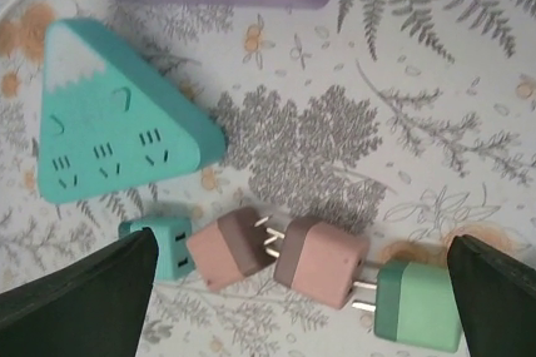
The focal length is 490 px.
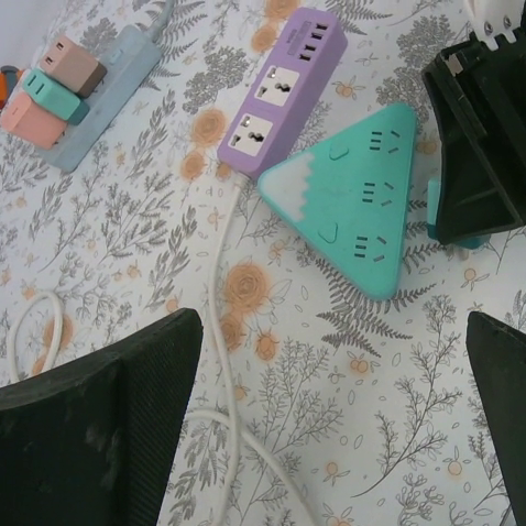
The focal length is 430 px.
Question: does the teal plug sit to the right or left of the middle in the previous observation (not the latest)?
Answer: left

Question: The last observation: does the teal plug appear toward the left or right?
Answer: left

